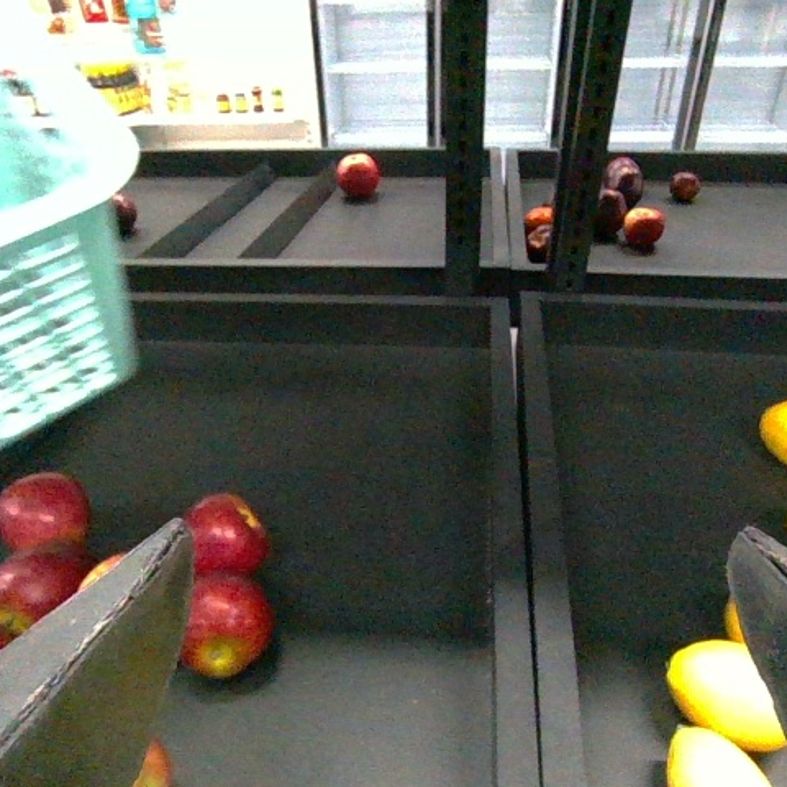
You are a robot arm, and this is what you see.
<question>If you cut the photo in half but wanted to keep the paler yellow fruit at (704, 758), which half would you throw away, left or right?</question>
<answer>Left</answer>
<question>If the robot turns its camera a little to the right, does the paler yellow fruit at (704, 758) move toward the middle of the view?</question>
<answer>Yes</answer>
<question>The basket at (7, 328) never gets reached by a sideways scan starting at the image centre if the scan goes which way, left or right?</question>
<answer>Right</answer>
